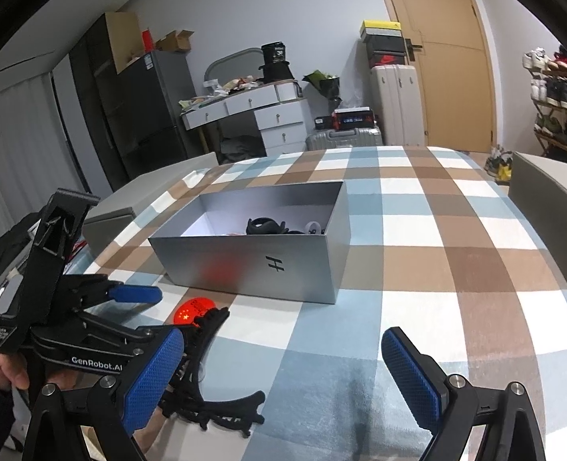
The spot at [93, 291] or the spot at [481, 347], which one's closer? the spot at [481, 347]
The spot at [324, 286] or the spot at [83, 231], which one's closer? the spot at [324, 286]
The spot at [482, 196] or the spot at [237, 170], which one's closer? the spot at [482, 196]
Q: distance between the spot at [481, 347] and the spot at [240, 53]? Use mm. 2335mm
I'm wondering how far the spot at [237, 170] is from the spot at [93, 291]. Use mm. 495mm
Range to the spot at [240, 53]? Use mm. 1710mm
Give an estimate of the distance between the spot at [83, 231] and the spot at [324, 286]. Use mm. 831mm
